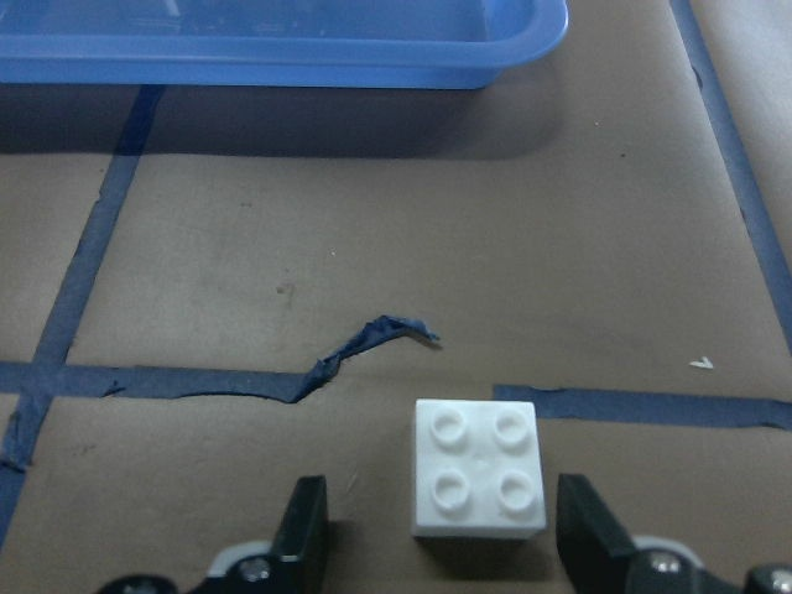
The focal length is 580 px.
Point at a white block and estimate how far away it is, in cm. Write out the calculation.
Pixel: (477, 448)
Edges: (478, 536), (481, 401)
Span in the image = √((481 - 478)² + (536 - 401)²) = 135 px
Physical span ≈ 3.3 cm
Distance from the camera = focal length × physical span / span in the image = 580 × 3.3 / 135 = 14.2 cm
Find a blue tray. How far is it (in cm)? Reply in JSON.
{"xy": [416, 43], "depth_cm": 20.8}
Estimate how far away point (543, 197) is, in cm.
21.8
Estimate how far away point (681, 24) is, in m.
0.278
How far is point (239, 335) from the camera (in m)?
0.184
